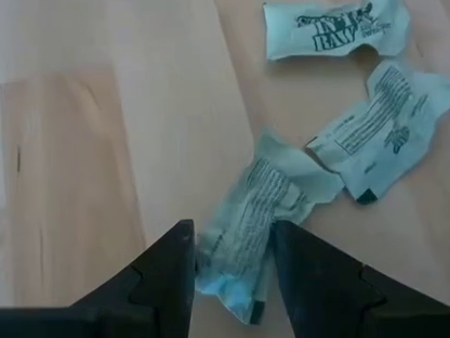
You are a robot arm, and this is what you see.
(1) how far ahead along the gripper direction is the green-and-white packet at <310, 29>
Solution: 44 mm
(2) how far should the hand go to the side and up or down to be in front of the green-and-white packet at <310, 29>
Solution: right: 29 mm, then up: 62 mm
